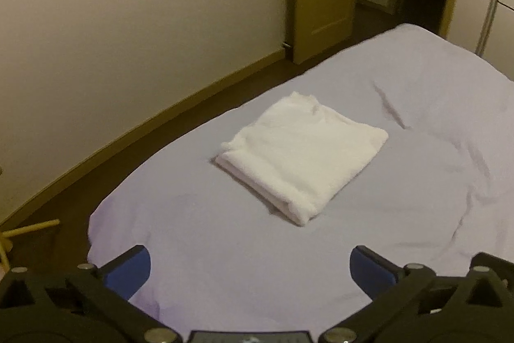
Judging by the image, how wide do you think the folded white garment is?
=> 225 mm.
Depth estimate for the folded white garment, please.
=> 583 mm.
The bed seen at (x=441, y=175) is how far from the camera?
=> 607 mm.
